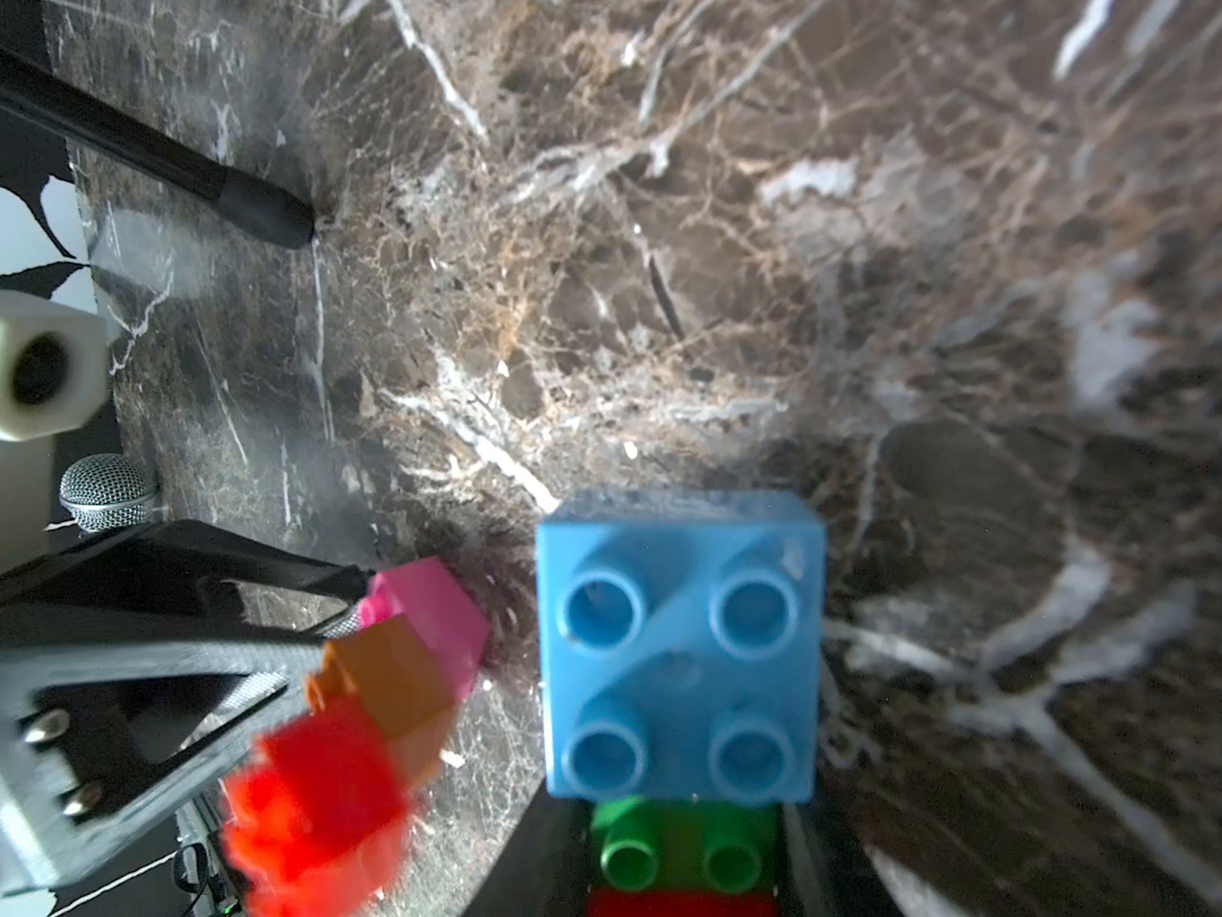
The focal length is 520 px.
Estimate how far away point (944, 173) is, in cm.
7.2
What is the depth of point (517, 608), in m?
0.15
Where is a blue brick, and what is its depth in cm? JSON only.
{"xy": [678, 581], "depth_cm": 6.4}
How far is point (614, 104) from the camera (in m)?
0.10
